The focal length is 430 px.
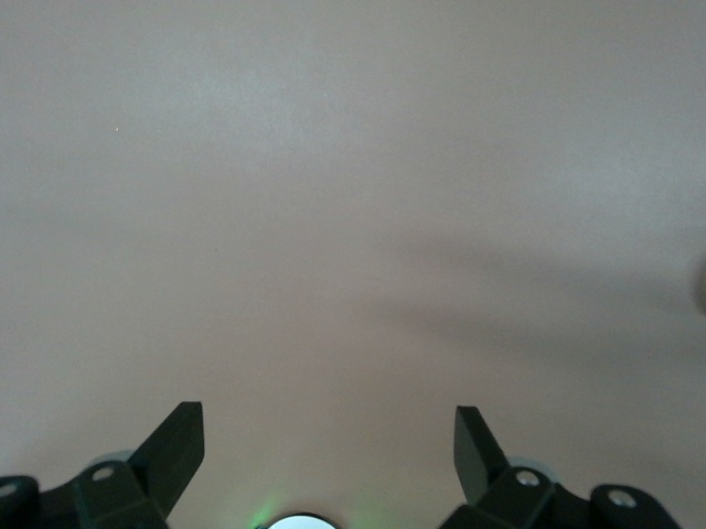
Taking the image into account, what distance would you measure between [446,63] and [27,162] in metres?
0.588

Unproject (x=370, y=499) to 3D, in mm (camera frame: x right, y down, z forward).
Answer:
(22, 364, 671)

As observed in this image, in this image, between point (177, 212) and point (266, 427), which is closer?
point (177, 212)

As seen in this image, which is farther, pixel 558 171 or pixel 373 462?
pixel 373 462

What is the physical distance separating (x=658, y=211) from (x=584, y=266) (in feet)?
0.379

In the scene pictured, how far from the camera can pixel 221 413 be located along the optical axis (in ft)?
2.152

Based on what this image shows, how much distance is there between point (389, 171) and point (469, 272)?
0.577 feet

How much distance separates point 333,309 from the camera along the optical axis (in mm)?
611

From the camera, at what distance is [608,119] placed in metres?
0.539

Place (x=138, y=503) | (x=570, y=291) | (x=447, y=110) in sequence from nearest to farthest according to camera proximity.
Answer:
(x=138, y=503) → (x=447, y=110) → (x=570, y=291)

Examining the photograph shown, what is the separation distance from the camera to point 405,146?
1.837 ft

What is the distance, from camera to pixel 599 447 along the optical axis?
24.67 inches

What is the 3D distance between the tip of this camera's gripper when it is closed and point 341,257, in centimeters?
43.8

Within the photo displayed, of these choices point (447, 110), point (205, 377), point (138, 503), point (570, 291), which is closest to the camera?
point (138, 503)

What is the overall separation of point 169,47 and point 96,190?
0.720ft

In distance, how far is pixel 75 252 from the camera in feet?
2.023

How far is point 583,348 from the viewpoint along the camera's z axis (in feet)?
1.968

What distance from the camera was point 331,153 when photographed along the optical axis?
56.7cm

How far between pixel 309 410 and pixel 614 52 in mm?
632

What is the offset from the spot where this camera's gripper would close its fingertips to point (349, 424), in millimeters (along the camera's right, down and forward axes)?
(-1, 174, 482)

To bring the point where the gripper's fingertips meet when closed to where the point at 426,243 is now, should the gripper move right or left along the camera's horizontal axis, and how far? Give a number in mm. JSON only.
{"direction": "right", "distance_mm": 106}

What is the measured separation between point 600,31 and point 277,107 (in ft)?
1.353

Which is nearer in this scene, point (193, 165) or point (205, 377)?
point (193, 165)

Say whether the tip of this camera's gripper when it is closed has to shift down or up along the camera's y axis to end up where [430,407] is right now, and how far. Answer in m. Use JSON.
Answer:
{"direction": "down", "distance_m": 0.142}

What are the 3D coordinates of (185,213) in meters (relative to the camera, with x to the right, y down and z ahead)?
(-0.238, -0.078, 0.595)

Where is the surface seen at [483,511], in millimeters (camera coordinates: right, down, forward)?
(28, 53, 93)

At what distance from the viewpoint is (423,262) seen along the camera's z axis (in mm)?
589
